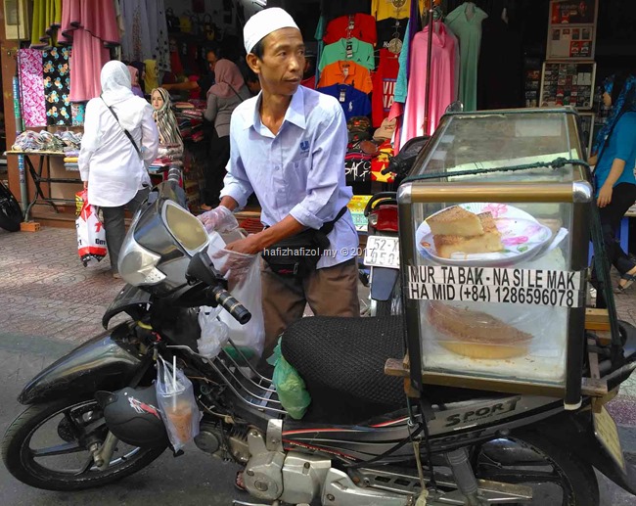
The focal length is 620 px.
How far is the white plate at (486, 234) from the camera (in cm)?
155.5
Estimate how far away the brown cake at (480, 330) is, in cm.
170.3
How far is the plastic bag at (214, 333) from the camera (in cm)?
242.4
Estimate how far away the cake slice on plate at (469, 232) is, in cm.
158.4
